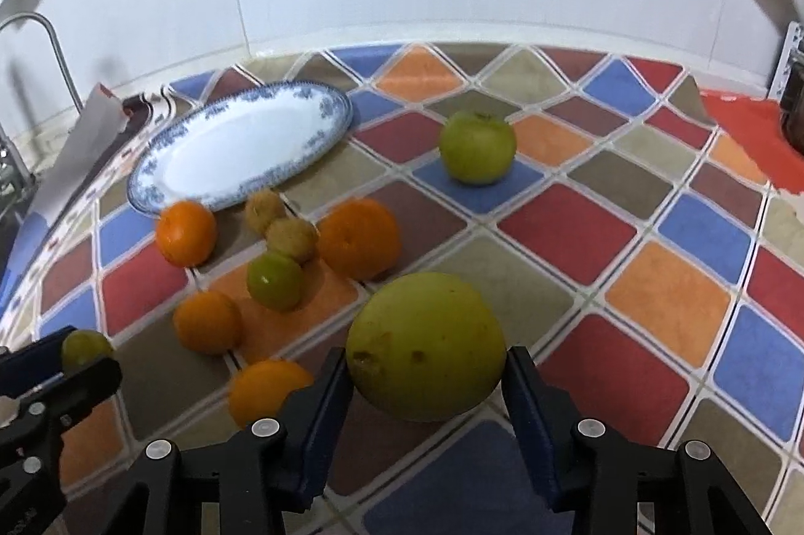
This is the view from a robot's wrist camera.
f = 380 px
From this vantage point, how far off is the large yellow-green pear, in metres?
=> 0.093
Determine the physical width of the large yellow-green pear. Answer in metres.
=> 0.044
